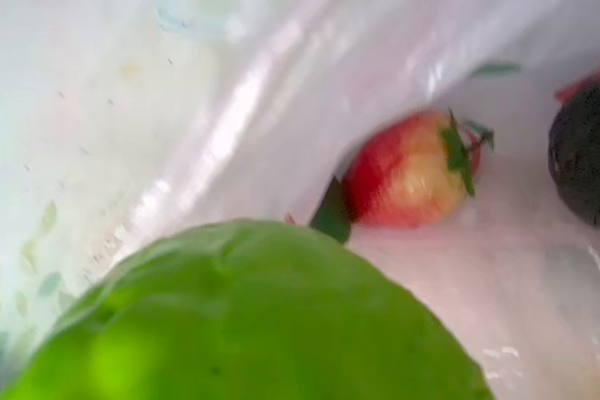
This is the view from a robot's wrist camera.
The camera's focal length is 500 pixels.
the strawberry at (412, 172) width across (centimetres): 6.7
